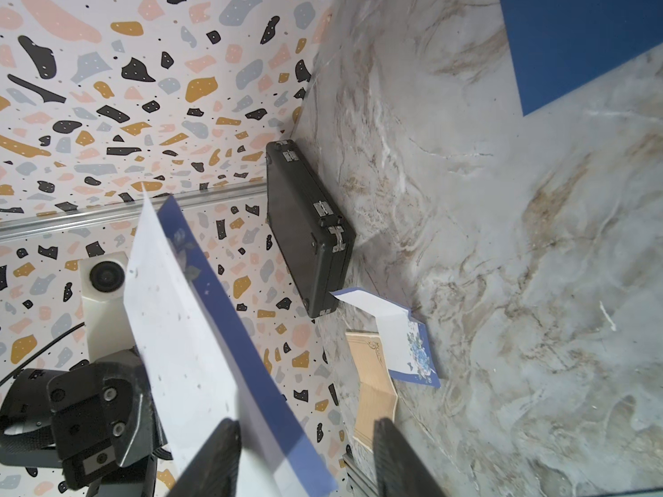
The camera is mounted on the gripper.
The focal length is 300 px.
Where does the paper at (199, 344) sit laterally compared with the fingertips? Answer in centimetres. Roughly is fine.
left: 4
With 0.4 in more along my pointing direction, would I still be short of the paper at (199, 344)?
yes
